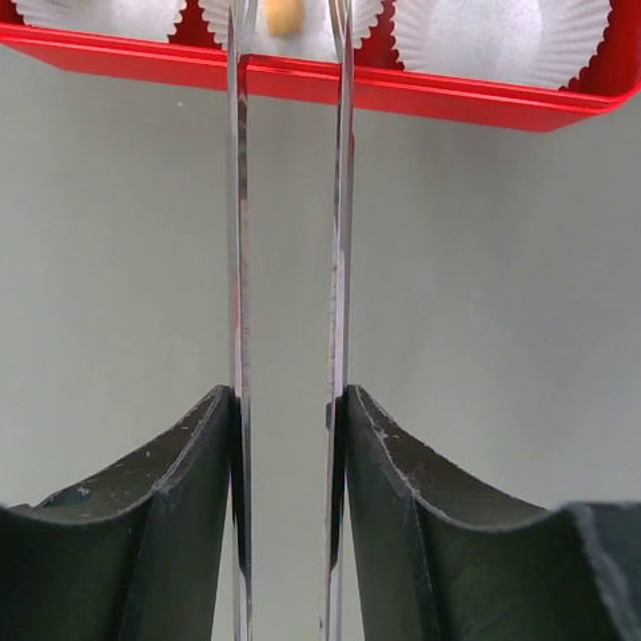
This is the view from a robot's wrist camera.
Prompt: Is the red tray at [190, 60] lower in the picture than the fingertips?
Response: No.

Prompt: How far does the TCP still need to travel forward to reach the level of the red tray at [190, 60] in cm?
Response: The along-axis distance from the fingertips to the red tray works out to 11.6 cm.

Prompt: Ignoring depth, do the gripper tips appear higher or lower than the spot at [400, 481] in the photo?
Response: The gripper tips are higher in the photo.

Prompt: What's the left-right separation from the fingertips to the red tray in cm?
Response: Compared with the fingertips, the red tray sits off to the side by 3.7 cm left.

